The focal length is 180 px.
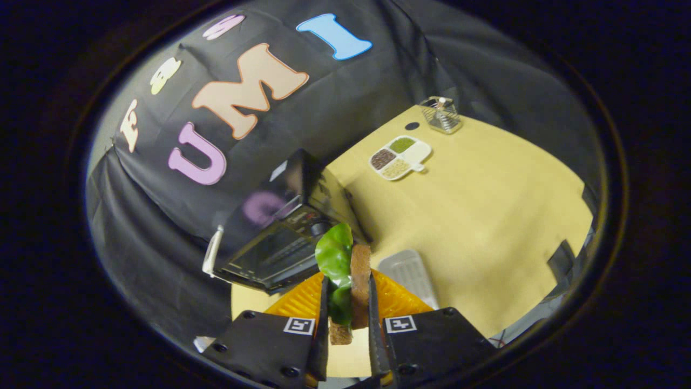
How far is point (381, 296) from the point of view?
3.67 inches

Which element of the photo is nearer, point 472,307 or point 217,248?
point 472,307

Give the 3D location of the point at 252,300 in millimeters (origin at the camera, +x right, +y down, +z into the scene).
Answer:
(-316, 369, 423)

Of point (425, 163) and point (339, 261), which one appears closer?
point (339, 261)

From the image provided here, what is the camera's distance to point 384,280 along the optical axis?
0.112m

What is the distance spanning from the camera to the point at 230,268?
301 mm

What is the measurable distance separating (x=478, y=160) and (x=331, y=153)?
1.672 feet

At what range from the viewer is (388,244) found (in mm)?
320

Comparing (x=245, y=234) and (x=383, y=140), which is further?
(x=383, y=140)

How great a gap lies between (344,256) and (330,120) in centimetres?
57.6

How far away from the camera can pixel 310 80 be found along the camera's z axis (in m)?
0.436

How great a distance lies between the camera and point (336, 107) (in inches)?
20.79

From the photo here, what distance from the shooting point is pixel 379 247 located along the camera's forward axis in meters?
0.326

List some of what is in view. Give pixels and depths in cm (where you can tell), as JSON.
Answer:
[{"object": "wooden table", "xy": [485, 216], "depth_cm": 24.3}, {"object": "small wire basket", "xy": [441, 114]}, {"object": "pale handle", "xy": [213, 250]}, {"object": "black toaster oven", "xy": [280, 227], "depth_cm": 22.6}, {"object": "grey ribbed tray", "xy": [411, 272]}]

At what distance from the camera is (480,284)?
0.190m

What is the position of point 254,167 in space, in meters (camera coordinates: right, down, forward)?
(-0.373, -0.153, 0.614)

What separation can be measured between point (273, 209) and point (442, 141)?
0.421m

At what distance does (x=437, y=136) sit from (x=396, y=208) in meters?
0.259
